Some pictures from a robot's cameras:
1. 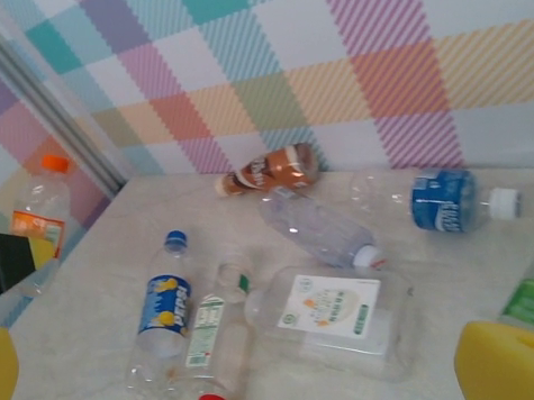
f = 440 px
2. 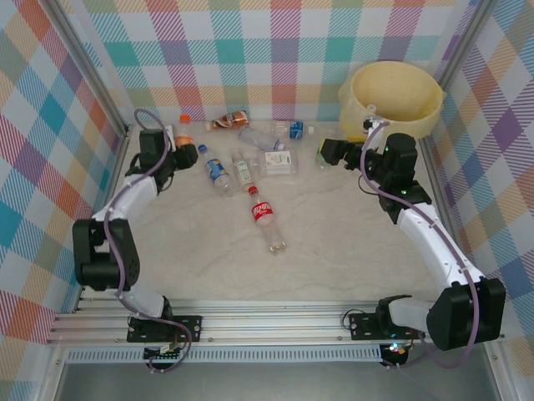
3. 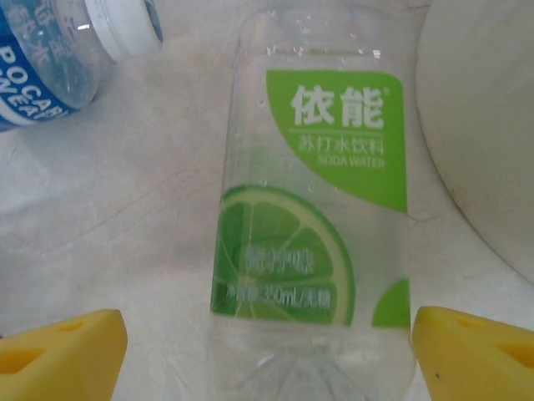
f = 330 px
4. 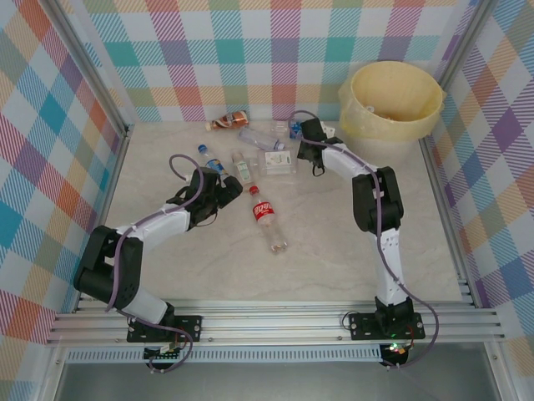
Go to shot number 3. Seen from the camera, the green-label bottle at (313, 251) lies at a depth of 84 millimetres.
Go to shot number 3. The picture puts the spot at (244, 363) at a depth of 87 millimetres.
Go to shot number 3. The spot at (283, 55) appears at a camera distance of 100 millimetres.
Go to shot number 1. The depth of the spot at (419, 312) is 432 millimetres.
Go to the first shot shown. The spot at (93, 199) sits 912 millimetres from the camera.
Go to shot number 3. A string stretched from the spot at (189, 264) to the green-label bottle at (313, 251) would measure 74 millimetres.
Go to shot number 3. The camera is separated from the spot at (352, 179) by 88 millimetres.
